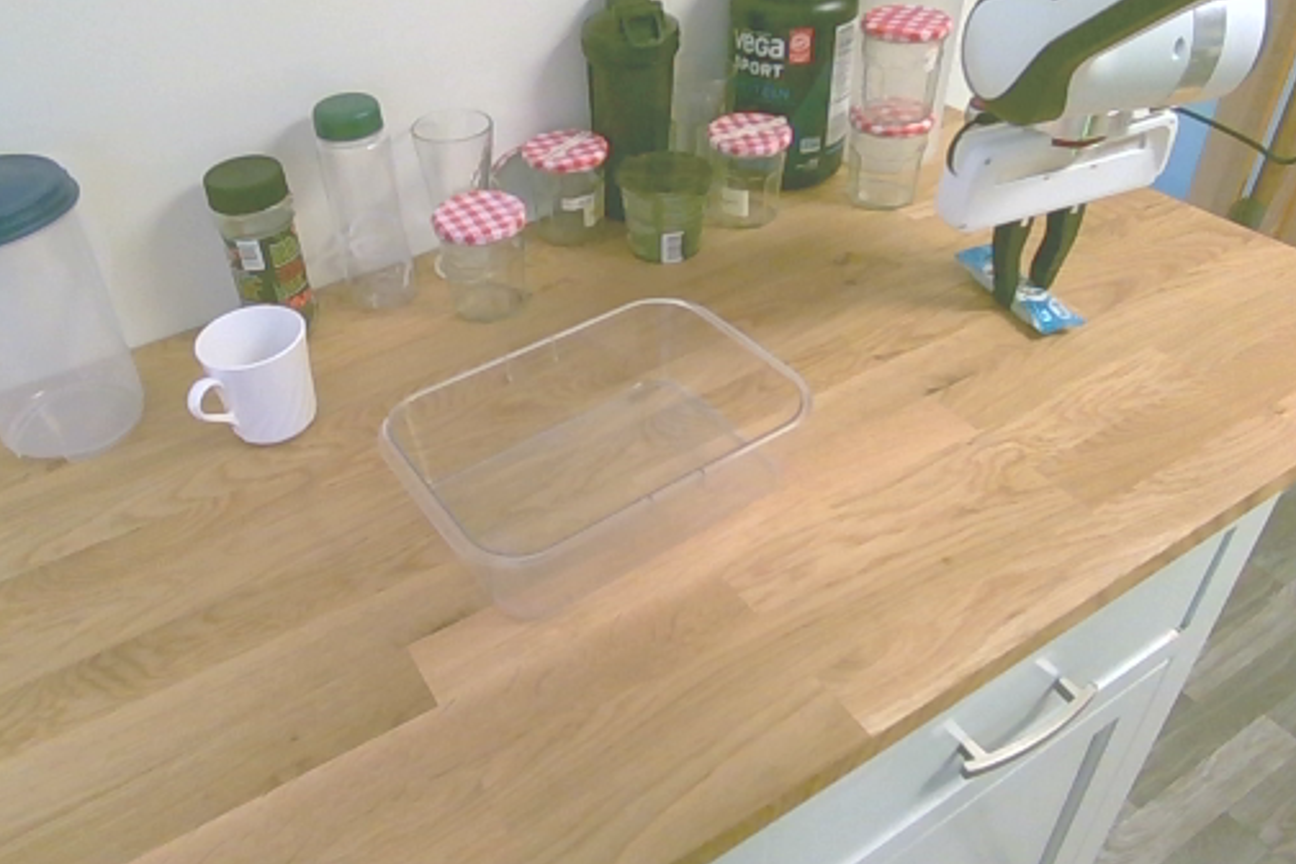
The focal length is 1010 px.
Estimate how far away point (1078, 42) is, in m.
0.56
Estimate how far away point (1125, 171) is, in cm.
80.5
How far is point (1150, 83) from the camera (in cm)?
61.7
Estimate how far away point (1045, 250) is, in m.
0.85
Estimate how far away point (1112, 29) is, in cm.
54.2
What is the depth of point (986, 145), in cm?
75.3
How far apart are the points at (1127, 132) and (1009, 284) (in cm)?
14.8
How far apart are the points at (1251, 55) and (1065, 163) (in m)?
0.18
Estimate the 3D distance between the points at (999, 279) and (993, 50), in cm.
29.3
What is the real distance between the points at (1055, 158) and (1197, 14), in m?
0.18
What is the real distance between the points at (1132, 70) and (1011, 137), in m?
0.15
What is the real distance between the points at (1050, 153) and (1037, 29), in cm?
20.6
